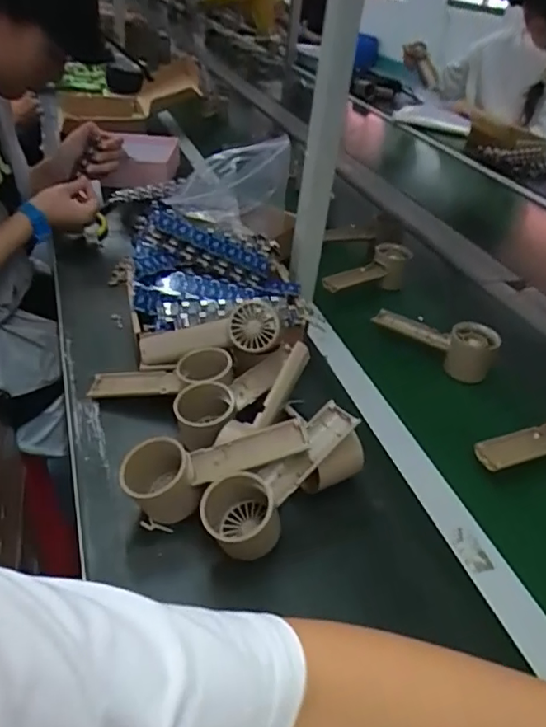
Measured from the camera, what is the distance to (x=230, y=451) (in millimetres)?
494

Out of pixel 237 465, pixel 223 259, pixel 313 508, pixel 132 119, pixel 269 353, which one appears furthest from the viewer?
pixel 132 119

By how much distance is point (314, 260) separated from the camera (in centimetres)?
79.4

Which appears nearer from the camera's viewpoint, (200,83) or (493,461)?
(493,461)

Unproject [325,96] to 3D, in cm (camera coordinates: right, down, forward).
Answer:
(5.9, -29.9, 63.5)

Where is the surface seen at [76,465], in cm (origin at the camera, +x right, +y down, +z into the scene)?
(-19.0, 9.8, 54.6)

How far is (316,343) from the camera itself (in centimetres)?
72.6

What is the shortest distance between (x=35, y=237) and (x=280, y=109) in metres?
2.179

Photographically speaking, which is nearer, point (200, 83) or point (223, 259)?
point (223, 259)

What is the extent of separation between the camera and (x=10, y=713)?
0.606 feet

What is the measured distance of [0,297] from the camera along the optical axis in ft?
2.782

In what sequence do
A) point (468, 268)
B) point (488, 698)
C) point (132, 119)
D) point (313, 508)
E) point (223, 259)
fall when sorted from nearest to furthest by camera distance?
point (488, 698) < point (313, 508) < point (223, 259) < point (468, 268) < point (132, 119)

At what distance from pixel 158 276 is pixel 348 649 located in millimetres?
482

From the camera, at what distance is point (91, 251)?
0.940 meters

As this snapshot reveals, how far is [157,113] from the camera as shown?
145.0 cm

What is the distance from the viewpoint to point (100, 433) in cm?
58.0

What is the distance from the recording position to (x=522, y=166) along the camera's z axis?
1477mm

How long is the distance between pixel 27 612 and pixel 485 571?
0.398 metres

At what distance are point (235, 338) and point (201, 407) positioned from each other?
0.083m

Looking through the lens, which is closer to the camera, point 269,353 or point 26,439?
point 269,353

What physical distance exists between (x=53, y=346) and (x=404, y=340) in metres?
0.571

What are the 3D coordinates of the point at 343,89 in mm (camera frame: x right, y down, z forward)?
(81, -317, 654)

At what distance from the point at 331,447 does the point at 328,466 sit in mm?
19
